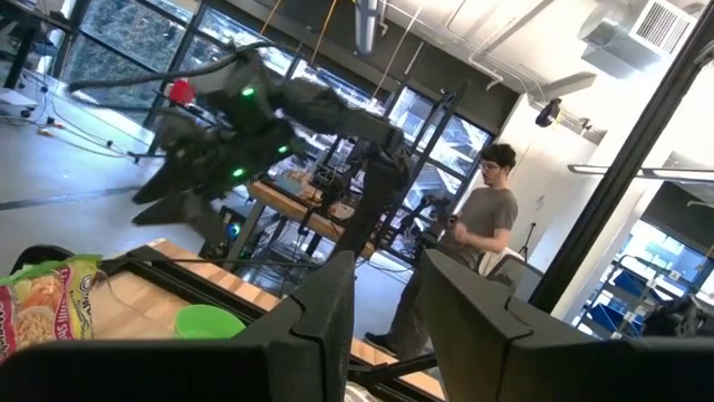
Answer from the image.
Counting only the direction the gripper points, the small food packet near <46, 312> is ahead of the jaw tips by 8.6 in.
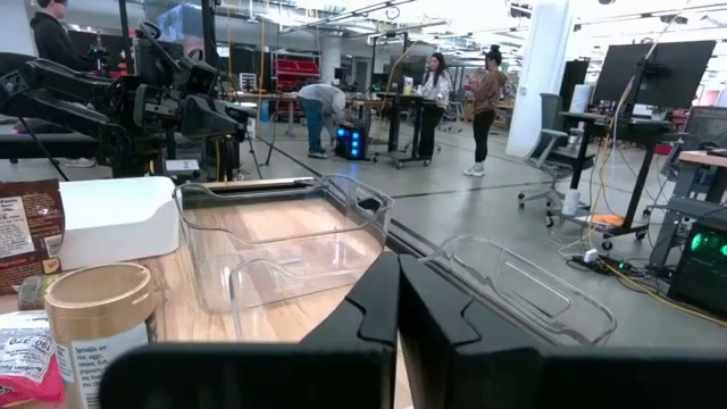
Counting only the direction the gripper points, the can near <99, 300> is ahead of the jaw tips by 3.8 in.
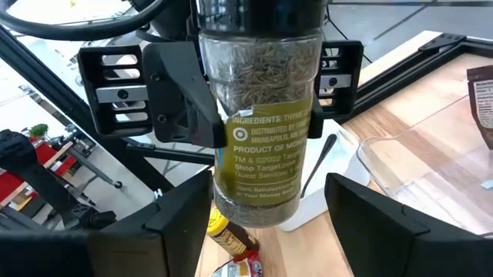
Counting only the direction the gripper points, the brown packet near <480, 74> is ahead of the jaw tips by 8.1 in.
